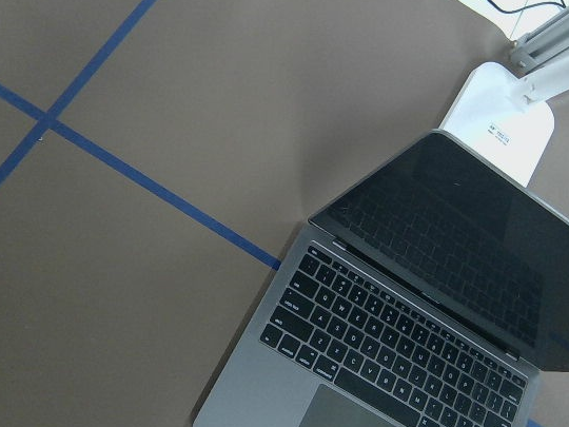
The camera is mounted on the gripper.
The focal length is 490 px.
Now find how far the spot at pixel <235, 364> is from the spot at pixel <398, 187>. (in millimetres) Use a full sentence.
The distance of the spot at pixel <398, 187> from the spot at pixel <235, 364> is about 213 millimetres.
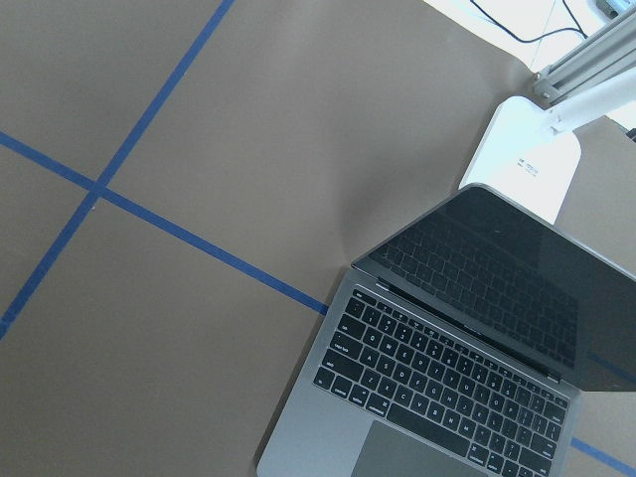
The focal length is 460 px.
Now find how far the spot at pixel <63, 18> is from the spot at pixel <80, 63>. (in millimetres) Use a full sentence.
The distance of the spot at pixel <80, 63> from the spot at pixel <63, 18> is about 51 millimetres.
